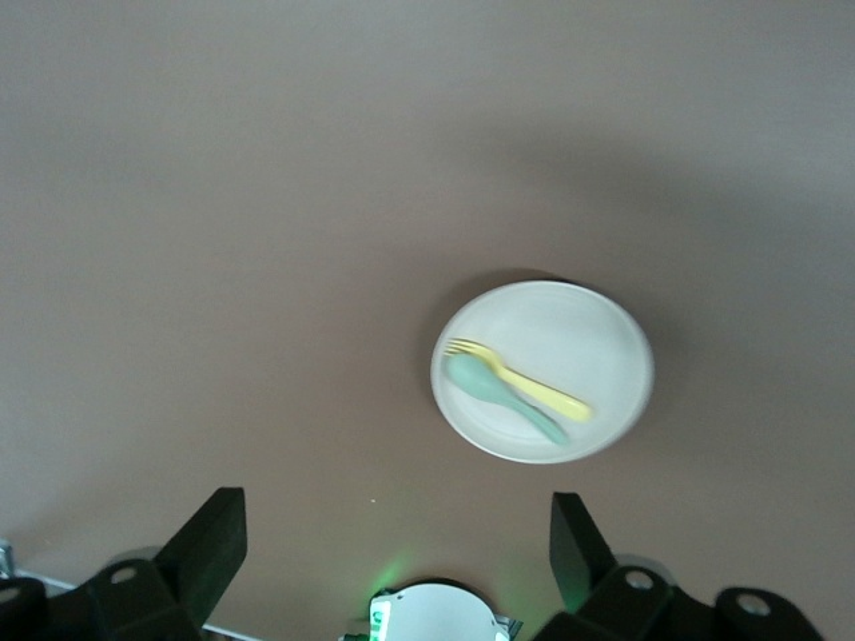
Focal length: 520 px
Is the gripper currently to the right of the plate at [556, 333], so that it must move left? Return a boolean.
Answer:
False
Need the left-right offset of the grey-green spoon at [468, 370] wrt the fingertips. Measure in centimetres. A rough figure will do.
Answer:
right 4
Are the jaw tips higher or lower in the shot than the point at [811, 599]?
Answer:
Higher
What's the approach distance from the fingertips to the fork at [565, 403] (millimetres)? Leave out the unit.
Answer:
352
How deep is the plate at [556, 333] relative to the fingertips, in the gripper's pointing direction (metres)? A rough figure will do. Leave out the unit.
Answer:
0.33
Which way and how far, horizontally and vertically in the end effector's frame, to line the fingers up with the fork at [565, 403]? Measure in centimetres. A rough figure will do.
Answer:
right 14, down 5
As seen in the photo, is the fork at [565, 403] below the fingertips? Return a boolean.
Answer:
False
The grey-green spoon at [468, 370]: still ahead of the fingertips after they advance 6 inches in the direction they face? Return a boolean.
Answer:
True
